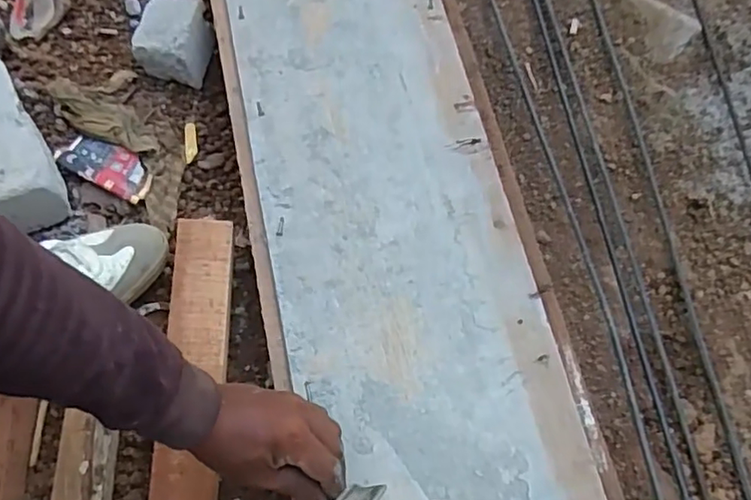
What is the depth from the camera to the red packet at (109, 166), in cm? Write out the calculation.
Edges: (61, 150), (148, 192)
Real size across the line of sight: about 11.4 cm
Apparent size = sqrt((148 - 61)^2 + (192 - 150)^2) = 97 px
Focal length: about 590 px
Distance = focal length * real size / apparent size = 590 * 11.4 / 97 = 69.3 cm
